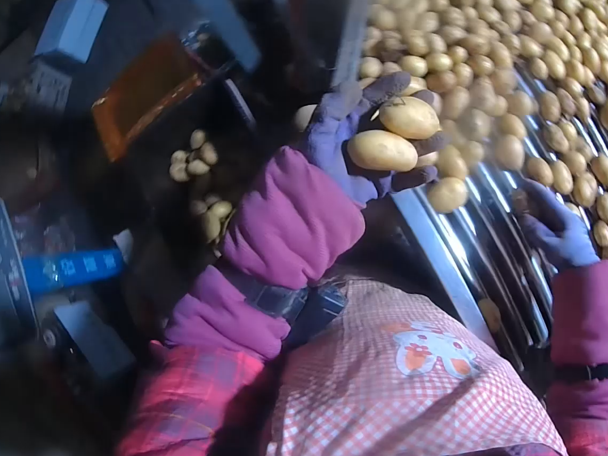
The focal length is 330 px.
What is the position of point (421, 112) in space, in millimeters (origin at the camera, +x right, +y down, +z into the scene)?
(95, -96, 245)

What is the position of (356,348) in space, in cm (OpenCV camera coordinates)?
(4.0, 9.4, 24.2)

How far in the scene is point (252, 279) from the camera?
0.932ft

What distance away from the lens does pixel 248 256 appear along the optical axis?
269 mm

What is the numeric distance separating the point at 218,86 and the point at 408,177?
46.1 cm

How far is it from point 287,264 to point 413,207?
185 millimetres

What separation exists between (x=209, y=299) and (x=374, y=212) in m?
0.33

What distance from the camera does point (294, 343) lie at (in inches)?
12.46

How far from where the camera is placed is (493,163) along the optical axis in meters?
0.41

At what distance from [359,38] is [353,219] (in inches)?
11.58

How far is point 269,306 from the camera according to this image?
287 millimetres

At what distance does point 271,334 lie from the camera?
0.926 ft

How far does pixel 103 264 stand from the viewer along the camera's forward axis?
67.3 centimetres

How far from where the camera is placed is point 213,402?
0.20 meters

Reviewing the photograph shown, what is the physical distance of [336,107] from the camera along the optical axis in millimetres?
241

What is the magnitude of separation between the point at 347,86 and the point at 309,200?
0.315ft

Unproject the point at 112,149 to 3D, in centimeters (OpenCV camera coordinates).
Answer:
(-46.3, -18.5, 67.4)
